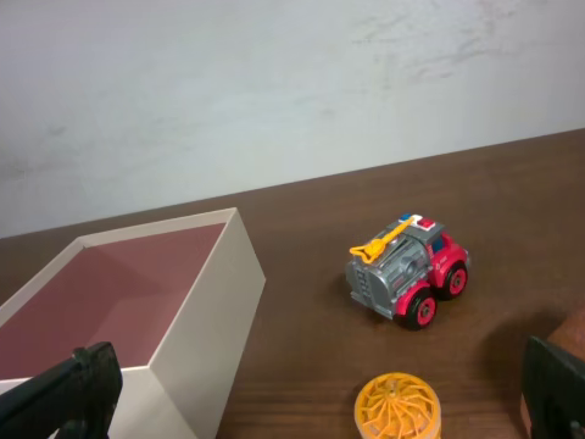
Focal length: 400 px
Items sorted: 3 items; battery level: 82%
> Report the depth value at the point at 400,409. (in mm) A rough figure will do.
234 millimetres.
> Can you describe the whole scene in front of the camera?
A red and grey toy truck sits on a dark brown wooden surface, with a round orange slatted object in front of it. On the left is an open white box with a reddish-brown inside, and a brown object is partly visible at the right edge. A pale wall is behind, and dark gripper fingers show at the lower left and right edges.
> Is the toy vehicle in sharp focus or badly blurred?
Fairly sharp, not badly blurred.
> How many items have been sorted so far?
3 items have been sorted so far.
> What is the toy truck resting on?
The toy truck is on the dark brown wooden surface.
